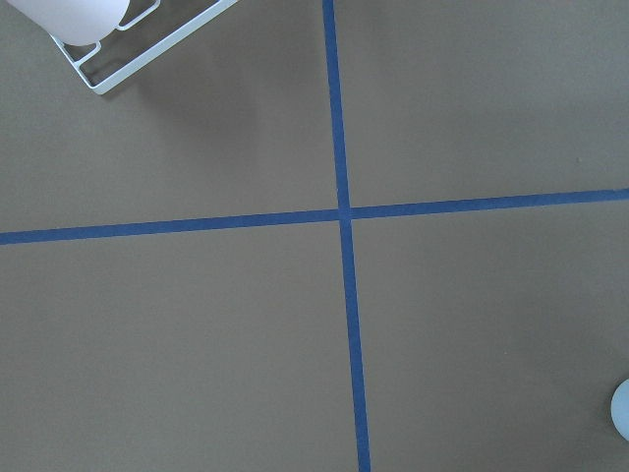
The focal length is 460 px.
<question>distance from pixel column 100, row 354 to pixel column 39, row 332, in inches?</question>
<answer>about 2.2 in</answer>
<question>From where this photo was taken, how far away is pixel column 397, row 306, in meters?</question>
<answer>about 0.386 m</answer>
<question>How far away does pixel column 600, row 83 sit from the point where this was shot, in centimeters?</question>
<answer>about 40.1 cm</answer>
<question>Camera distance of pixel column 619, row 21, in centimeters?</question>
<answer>about 40.5 cm</answer>
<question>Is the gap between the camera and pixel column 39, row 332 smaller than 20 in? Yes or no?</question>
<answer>yes</answer>
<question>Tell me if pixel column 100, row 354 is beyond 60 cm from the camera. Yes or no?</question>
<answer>no</answer>
